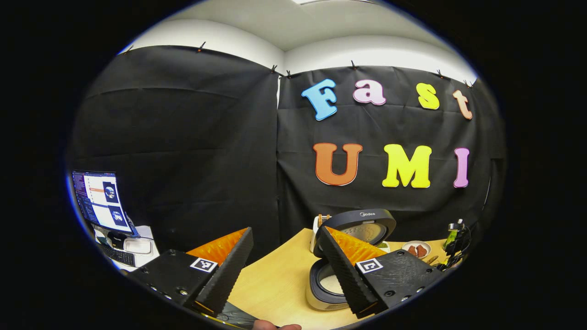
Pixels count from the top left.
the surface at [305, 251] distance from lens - 22.7 in
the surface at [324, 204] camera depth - 36.4 in
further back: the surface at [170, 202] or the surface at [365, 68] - The surface at [365, 68]
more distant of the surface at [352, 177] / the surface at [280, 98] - The surface at [280, 98]
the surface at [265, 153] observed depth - 38.6 in
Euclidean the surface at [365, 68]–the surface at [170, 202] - 59.5 in
